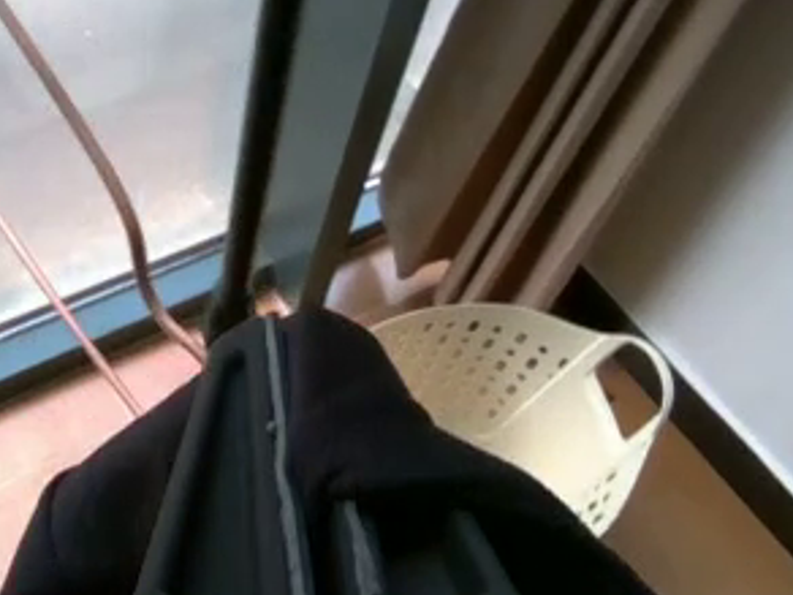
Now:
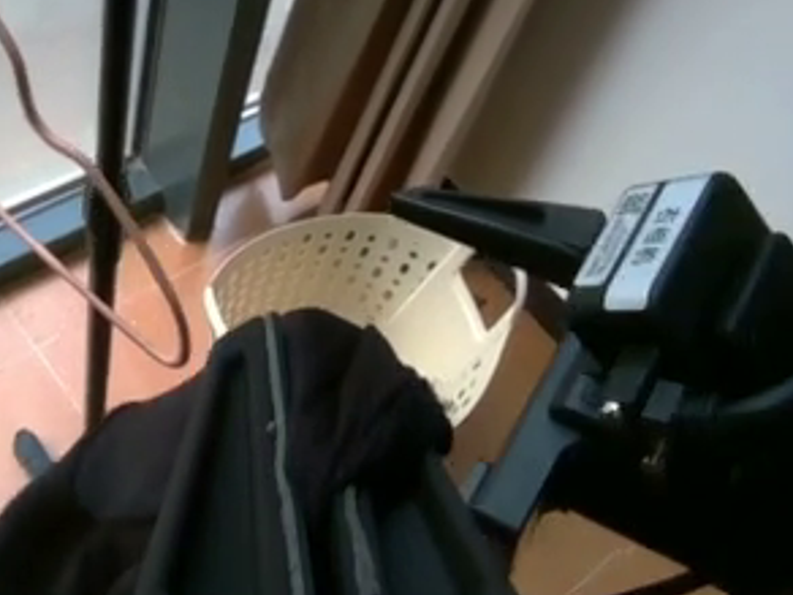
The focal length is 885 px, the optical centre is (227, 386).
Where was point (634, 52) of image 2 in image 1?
out of view
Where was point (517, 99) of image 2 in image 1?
[666, 184]
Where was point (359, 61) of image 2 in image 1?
[495, 140]
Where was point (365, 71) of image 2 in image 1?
[499, 151]
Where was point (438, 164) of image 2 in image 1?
[574, 250]
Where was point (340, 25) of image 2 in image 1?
[476, 103]
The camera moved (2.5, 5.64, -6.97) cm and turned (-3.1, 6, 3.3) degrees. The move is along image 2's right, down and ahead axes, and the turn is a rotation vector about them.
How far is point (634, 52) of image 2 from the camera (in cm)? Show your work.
Same point in image 1: out of view, so can't triangulate
Depth ≈ 115.7 cm
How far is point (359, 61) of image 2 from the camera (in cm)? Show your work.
Same point in image 1: (495, 140)
Lens distortion: small
Corrected for the turn = (495, 140) rotated by (3.1, -6, -3.3) degrees = (385, 82)
Disparity in x = 385 − 359 = 26 px
Pixels from centre = 385 − 227 = 158 px
Depth = (focal length × move right − pixels from centre × move ahead) / disparity = (885 × 2.5 − 158 × (-6.97)) / 26 = (2212.5 − (-1101.26)) / 26 = 3313.76 / 26 = 127.5 cm
